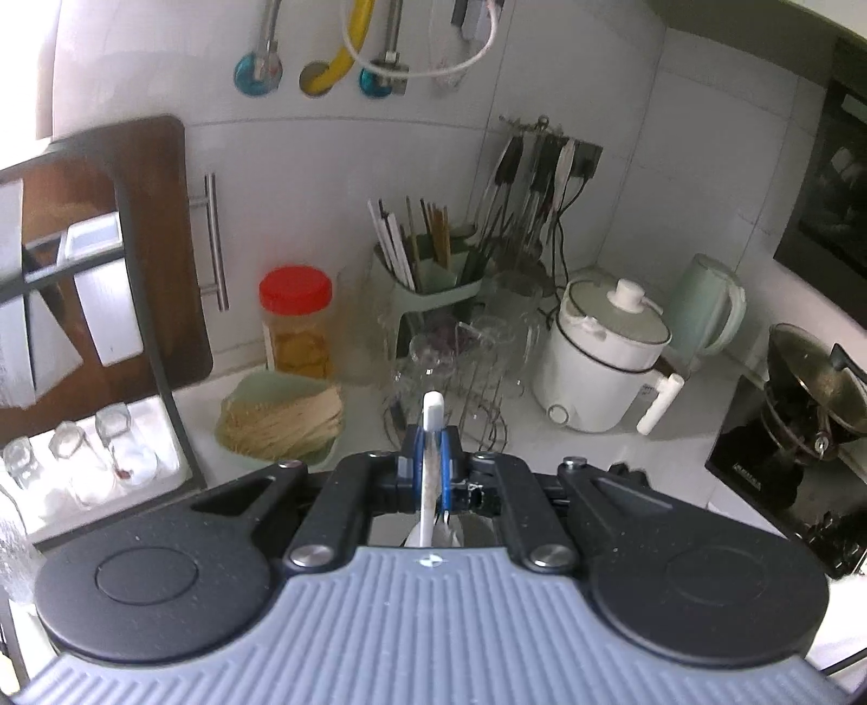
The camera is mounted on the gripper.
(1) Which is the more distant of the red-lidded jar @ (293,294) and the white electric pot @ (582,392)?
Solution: the white electric pot
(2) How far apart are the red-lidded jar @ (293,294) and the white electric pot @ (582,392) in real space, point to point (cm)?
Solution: 40.9 cm
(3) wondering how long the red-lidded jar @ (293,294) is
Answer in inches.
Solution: 5.5 in
